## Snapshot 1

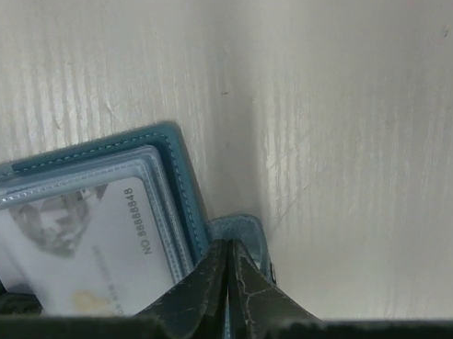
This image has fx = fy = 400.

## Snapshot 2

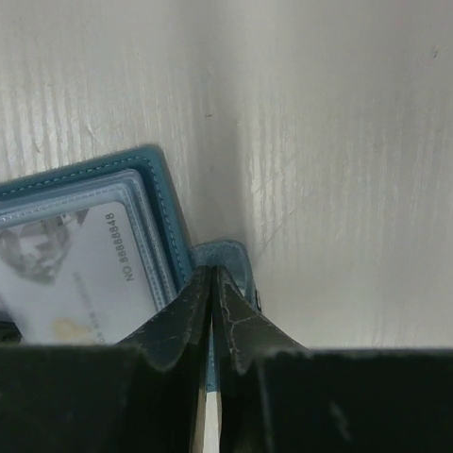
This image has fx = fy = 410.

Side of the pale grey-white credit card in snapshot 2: left.
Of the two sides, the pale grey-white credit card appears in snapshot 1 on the left.
